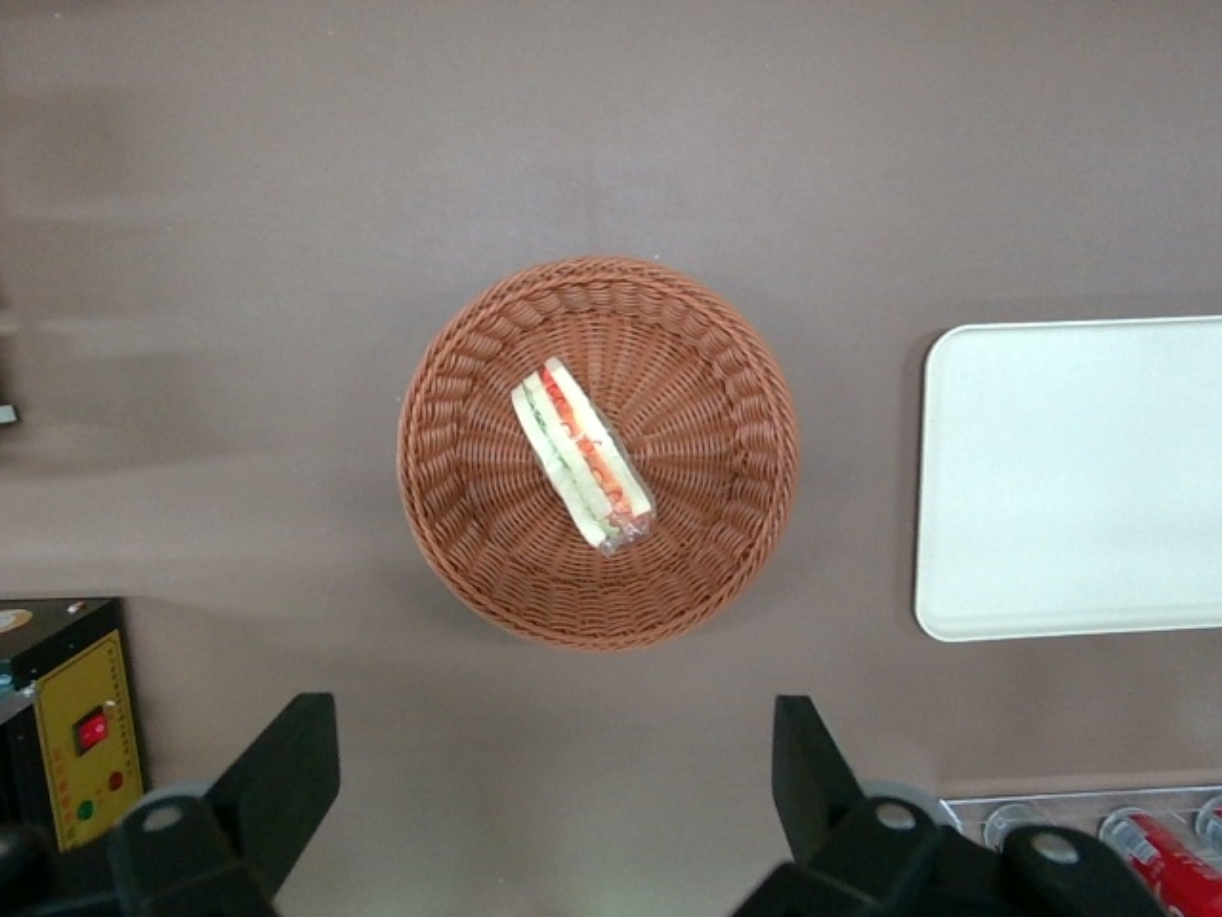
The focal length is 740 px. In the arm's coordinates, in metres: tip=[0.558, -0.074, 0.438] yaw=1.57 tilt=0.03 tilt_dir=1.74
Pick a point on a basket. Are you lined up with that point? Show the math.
Basket: pixel (690, 386)
Where the gripper would land: (581, 465)
Error right in the picture ≈ 0.084 m
Error up in the picture ≈ 0.047 m
Picture right, in the arm's axes = (cos(yaw), sin(yaw)) = (cos(1.57), sin(1.57)) = (0.001, 1.000)
Picture up, in the arm's axes = (-sin(yaw), cos(yaw)) = (-1.000, 0.001)
Move = error right * picture right + error up * picture up = 0.084 * (0.001, 1.000) + 0.047 * (-1.000, 0.001) = (-0.047, 0.084) m
New position = tip + move = (0.558, -0.074) + (-0.047, 0.084) = (0.511, 0.010) m
Distance to move = sqrt((-0.047)^2 + 0.084^2) = 0.096 m
Lined up (within 0.02 m)? 0.096 >= 0.02, so no
